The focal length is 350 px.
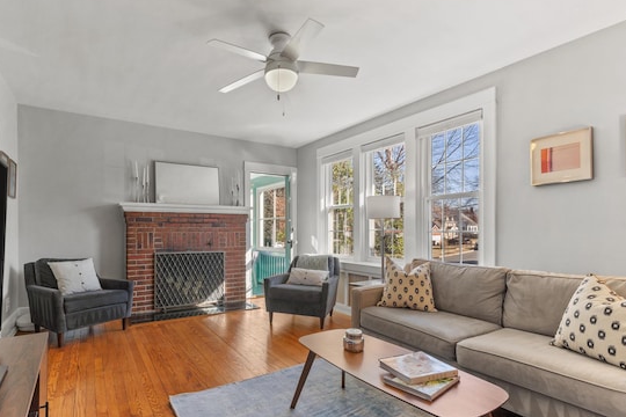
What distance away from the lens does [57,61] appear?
2.73 metres

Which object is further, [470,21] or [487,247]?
[487,247]

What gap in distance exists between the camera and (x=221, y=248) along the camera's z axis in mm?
4789

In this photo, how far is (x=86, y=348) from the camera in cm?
298

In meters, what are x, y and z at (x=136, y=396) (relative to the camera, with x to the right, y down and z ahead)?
(-1.16, 1.23, 2.17)

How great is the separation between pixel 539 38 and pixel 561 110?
1.78ft

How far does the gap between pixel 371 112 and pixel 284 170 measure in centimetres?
187

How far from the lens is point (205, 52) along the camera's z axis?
266 cm

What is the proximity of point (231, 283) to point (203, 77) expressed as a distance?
282cm

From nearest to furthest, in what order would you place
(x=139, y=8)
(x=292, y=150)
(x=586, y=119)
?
(x=139, y=8), (x=586, y=119), (x=292, y=150)

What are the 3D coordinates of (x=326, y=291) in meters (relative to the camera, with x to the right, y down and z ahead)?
(0.13, 0.89, 3.70)

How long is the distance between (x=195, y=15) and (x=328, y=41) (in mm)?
916

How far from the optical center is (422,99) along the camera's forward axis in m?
3.74

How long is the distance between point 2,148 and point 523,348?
4281mm

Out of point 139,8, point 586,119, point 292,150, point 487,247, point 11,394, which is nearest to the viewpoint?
point 11,394

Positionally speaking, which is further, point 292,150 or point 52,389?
point 292,150

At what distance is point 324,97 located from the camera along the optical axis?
3643mm

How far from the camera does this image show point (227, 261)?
4.81 meters

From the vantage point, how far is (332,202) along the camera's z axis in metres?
5.03

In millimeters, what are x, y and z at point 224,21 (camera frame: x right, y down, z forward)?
(-575, -1200, 2258)

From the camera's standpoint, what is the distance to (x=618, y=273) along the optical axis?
2424mm

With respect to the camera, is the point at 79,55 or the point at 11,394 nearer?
the point at 11,394

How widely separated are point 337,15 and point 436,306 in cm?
231
